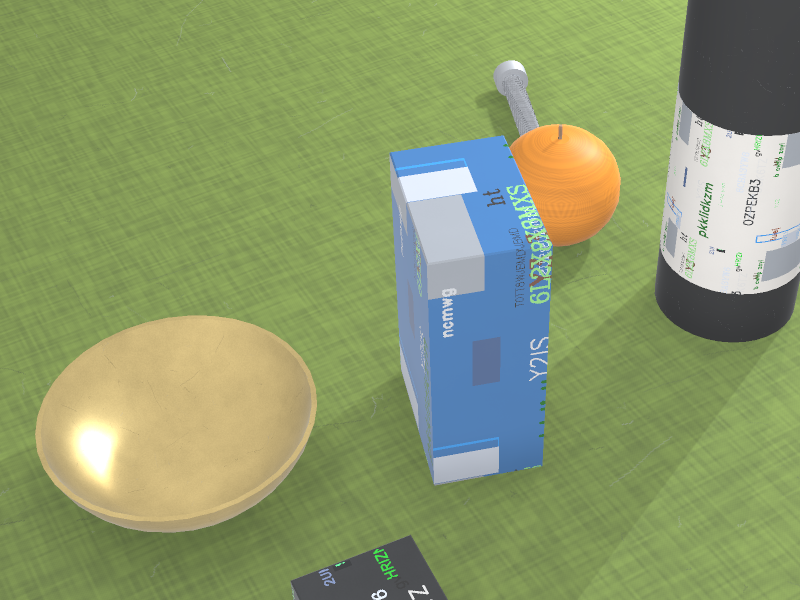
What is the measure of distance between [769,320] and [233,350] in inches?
12.84

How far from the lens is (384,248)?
0.921 meters

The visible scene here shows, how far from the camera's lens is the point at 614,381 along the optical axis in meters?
0.820

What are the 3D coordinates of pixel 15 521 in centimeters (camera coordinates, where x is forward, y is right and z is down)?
(75.8, -21.4, 12.3)

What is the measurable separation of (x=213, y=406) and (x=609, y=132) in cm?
38.2

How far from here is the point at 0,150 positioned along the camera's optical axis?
1023 mm

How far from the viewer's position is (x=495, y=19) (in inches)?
44.69

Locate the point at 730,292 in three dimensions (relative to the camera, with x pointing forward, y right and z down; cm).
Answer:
(81.4, 19.7, -0.4)

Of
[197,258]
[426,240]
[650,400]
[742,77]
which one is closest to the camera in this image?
[426,240]

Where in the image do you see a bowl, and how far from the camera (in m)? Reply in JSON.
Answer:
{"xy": [177, 422], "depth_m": 0.803}

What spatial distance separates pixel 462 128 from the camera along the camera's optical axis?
3.349 feet

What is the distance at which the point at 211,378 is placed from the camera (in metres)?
0.812

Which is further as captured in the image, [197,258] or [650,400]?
[197,258]

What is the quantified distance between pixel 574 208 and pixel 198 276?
0.826 feet

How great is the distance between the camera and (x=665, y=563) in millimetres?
720

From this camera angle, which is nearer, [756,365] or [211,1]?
[756,365]

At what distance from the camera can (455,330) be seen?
0.688 metres

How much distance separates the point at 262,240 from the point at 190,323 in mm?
139
